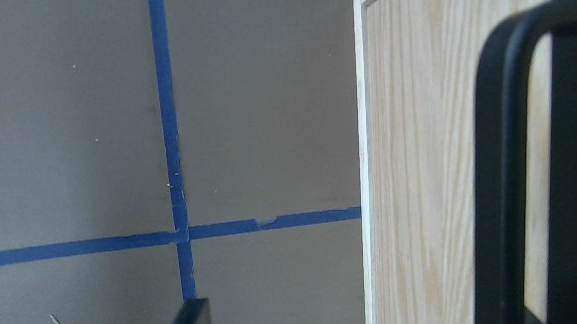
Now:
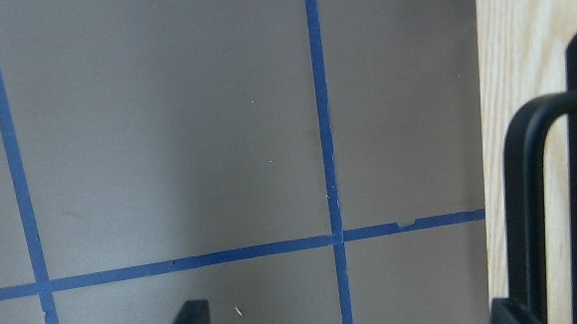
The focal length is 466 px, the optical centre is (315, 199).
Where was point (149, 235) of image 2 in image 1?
out of view
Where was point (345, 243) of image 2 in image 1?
[192, 242]
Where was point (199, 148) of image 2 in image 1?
[3, 118]
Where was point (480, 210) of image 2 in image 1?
[353, 208]
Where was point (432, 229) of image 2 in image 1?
[296, 228]
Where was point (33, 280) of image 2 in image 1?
out of view
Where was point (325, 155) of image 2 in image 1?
[167, 136]
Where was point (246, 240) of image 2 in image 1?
[64, 233]
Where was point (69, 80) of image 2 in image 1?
out of view
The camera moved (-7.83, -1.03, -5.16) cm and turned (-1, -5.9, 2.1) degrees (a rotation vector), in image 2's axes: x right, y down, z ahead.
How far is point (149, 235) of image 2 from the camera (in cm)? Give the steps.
Match in image 1: out of view, so can't triangulate
Depth ≈ 36.9 cm
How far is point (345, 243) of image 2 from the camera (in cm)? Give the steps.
Match in image 1: (192, 242)
Lens distortion: small
Without the rotation = (192, 242) rotated by (1, 5.9, -2.1) degrees = (244, 236)
Parallax in x = 244 − 345 = -101 px
Pixels from centre = 244 − 315 = -71 px
Depth = (focal length × move right − pixels from centre × move ahead) ÷ parallax = (466 × (-7.83) − (-71) × (-5.16)) ÷ (-101) = (-3648.78 − 366.36) ÷ (-101) = -4015.14 ÷ (-101) = 39.8 cm
